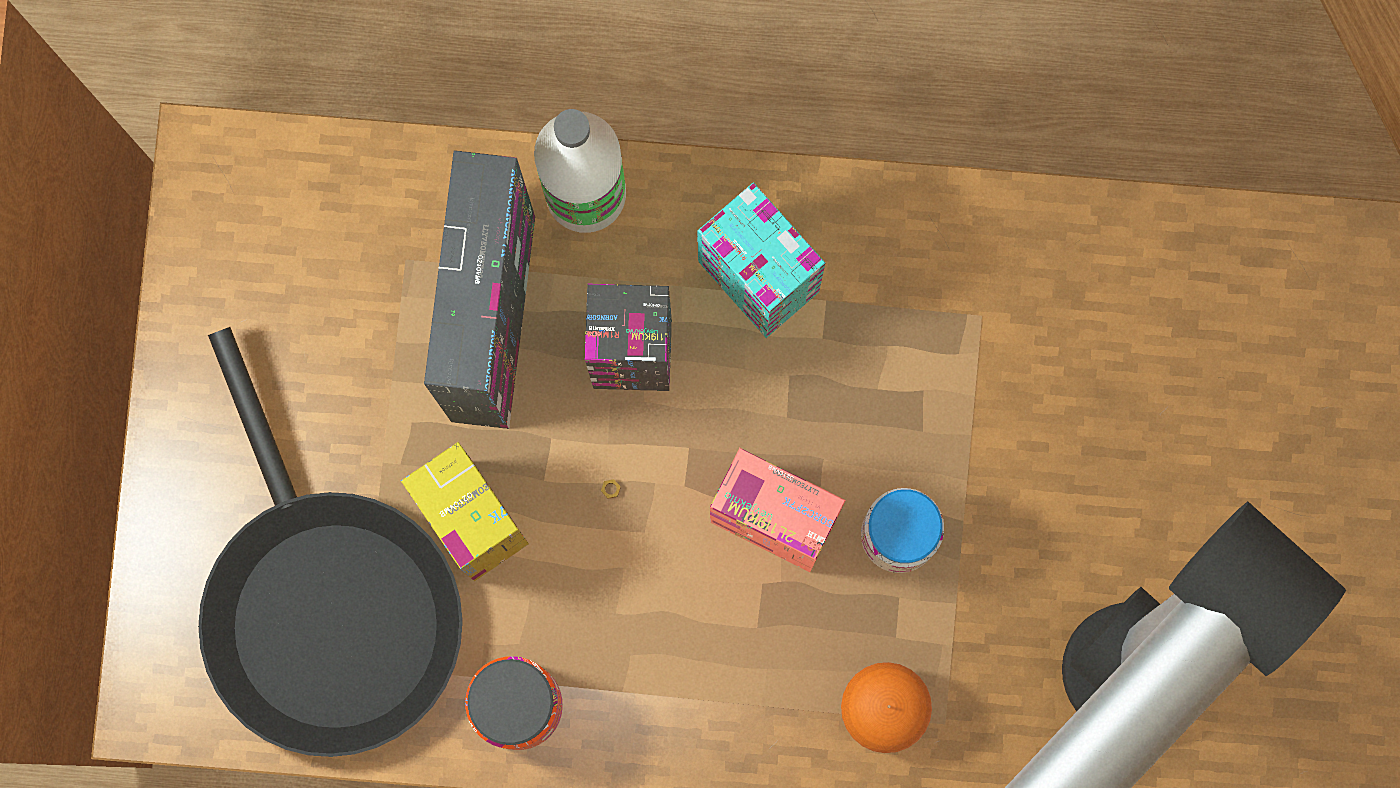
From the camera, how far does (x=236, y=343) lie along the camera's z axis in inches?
113.87

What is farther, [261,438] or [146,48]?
[146,48]

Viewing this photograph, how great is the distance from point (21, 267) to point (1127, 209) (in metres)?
1.015

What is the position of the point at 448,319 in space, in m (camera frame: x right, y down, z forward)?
(-0.212, -0.063, 2.671)

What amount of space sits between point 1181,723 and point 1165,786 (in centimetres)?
44.4

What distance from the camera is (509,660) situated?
110.10 inches

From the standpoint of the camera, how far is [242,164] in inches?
117.25

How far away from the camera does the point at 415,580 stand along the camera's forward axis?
292.4 centimetres

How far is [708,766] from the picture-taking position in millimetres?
2907

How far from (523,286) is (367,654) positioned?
14.47 inches

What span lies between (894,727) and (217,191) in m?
0.806

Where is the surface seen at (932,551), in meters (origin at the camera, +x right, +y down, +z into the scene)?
(0.208, 0.141, 2.845)

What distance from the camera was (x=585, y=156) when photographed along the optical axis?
2737 mm

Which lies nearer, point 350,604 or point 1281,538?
point 1281,538

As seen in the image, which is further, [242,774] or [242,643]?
[242,774]

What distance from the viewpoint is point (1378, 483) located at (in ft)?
9.636

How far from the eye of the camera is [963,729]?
291.1cm
